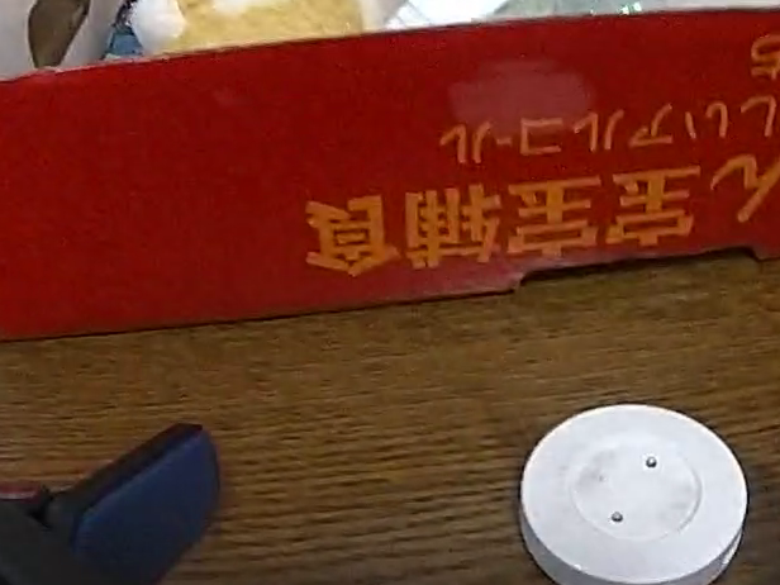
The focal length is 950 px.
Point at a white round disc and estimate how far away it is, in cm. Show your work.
Position in the image: (628, 495)
Endpoints: (521, 505), (746, 505)
Size in the image = 746 - 521 = 225 px
Real size ≈ 4.0 cm
Distance from the camera = focal length * real size / size in the image = 950 * 4.0 / 225 = 16.9 cm
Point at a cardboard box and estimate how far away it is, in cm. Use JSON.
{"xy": [424, 163], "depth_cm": 19.0}
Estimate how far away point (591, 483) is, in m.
0.164
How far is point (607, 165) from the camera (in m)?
0.197
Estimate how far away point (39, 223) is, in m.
0.183
